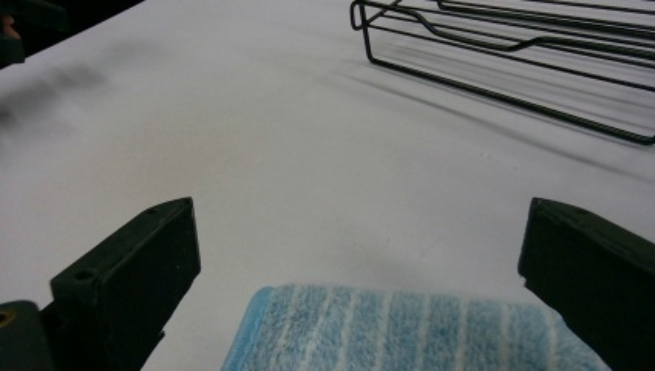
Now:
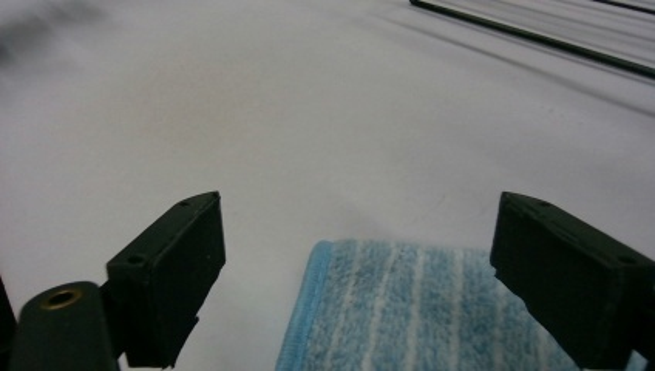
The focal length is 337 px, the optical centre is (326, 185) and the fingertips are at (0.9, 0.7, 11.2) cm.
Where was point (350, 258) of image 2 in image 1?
[286, 303]
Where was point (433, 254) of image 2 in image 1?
[364, 297]
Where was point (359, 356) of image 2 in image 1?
out of view
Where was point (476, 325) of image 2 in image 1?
[397, 366]
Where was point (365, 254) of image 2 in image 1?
[301, 299]
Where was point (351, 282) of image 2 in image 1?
[286, 326]
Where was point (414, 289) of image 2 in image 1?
[343, 332]
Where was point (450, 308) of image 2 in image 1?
[374, 350]
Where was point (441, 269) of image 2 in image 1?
[369, 312]
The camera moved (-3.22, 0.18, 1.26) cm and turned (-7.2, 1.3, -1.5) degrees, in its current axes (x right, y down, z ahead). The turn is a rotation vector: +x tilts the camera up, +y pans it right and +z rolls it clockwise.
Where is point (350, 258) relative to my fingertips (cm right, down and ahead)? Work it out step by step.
Match in image 1: (286, 303)
Lens distortion: small
With the camera's turn undone = (286, 303) rotated by (7.2, -1.3, 1.5) degrees = (277, 256)
Shift in x = 277 − 350 = -73 px
Pixels from centre = 277 − 326 = -49 px
Depth = (focal length × move right − pixels from centre × move ahead) ÷ shift = (337 × (-3.22) − (-49) × 1.26) ÷ (-73) = (-1085.14 − (-61.74)) ÷ (-73) = -1023.4 ÷ (-73) = 14.0 cm
Right of the camera = (x − centre x) × depth ÷ focal length = (350 − 326) × 14.0 ÷ 337 = 1.0 cm
Down from the camera = (y − centre y) × depth ÷ focal length = (258 − 185) × 14.0 ÷ 337 = 3.0 cm
Offset = (right, down, depth) − fingertips = (1.0, 3.0, 14.0) − (0.9, 0.7, 11.2) = (0.1, 2.3, 2.8) cm
Between the fingers? no
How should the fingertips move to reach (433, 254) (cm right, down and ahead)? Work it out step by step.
Match in image 1: (364, 297)
Lens distortion: small
With the camera's turn undone = (364, 297) rotated by (7.2, -1.3, 1.5) degrees = (353, 252)
Shift in x = 353 − 433 = -80 px
Pixels from centre = 353 − 326 = 27 px
Depth = (focal length × move right − pixels from centre × move ahead) ÷ shift = (337 × (-3.22) − 27 × 1.26) ÷ (-80) = (-1085.14 − 34.02) ÷ (-80) = -1119.16 ÷ (-80) = 14.0 cm
Right of the camera = (x − centre x) × depth ÷ focal length = (433 − 326) × 14.0 ÷ 337 = 4.4 cm
Down from the camera = (y − centre y) × depth ÷ focal length = (254 − 185) × 14.0 ÷ 337 = 2.9 cm
Offset = (right, down, depth) − fingertips = (4.4, 2.9, 14.0) − (0.9, 0.7, 11.2) = (3.5, 2.2, 2.8) cm
Between the fingers? no
